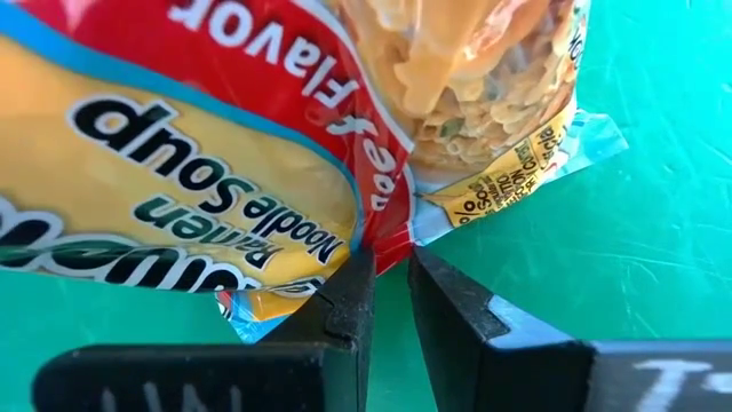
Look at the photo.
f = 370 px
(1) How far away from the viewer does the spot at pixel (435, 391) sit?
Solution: 8.3 centimeters
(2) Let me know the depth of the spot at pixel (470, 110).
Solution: 7.4 centimeters
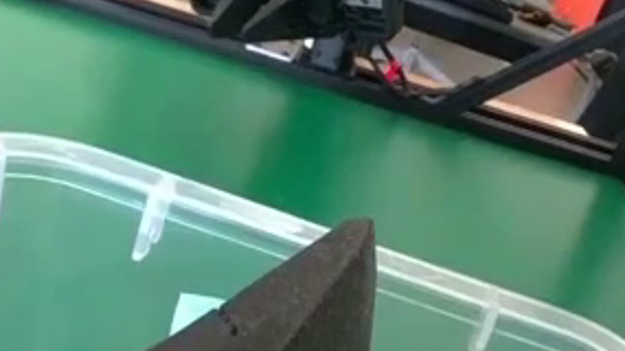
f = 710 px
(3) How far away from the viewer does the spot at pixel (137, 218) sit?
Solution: 18.6 centimeters
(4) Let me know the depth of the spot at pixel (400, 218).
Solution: 54.2 centimeters
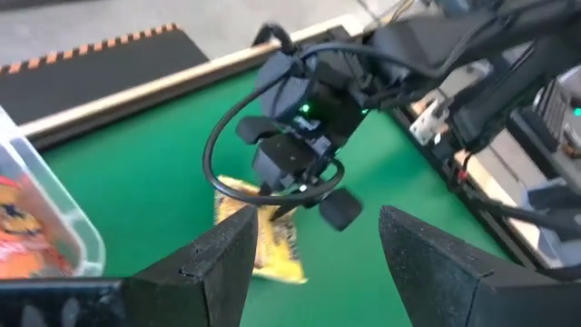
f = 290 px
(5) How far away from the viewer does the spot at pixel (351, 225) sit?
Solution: 49.5 centimeters
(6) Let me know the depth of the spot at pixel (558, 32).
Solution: 29.1 centimeters
